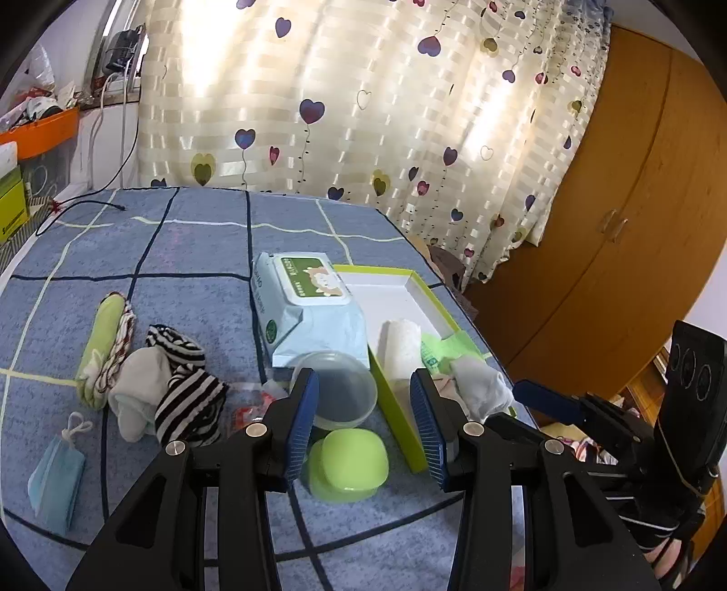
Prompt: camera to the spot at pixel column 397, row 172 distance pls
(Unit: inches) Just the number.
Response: 27.7

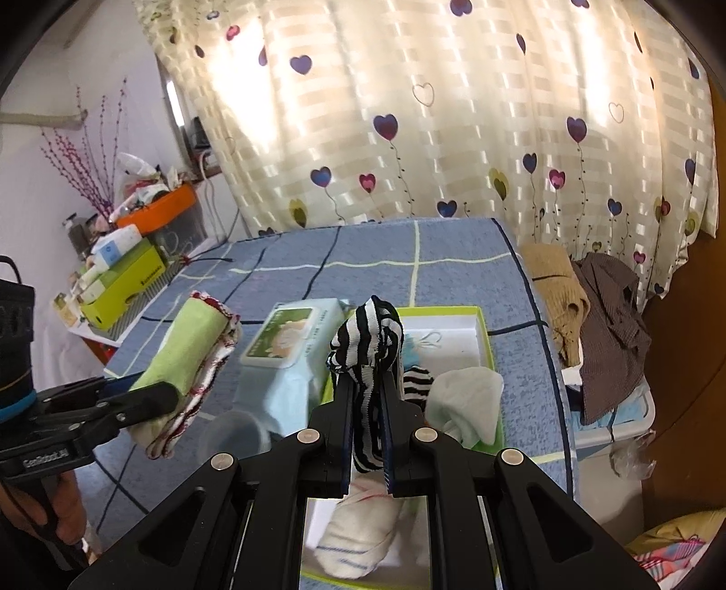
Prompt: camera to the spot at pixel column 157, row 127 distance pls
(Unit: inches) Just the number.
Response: 22.7

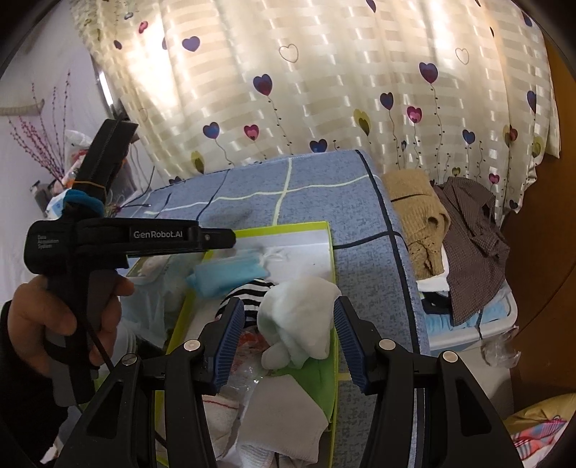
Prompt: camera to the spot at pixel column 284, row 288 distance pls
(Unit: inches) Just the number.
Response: 7.0

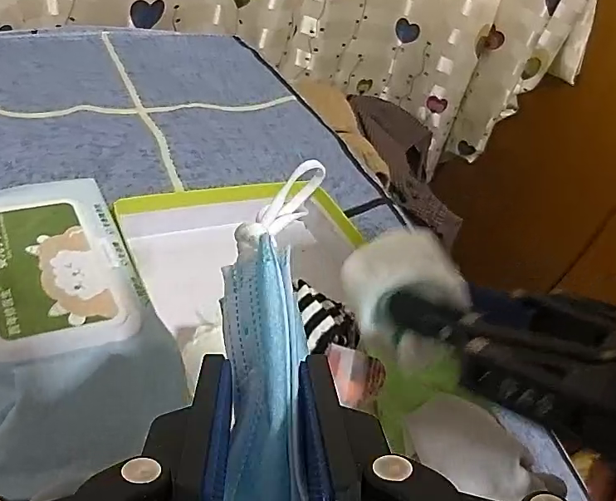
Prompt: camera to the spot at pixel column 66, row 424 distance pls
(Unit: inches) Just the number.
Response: 6.4

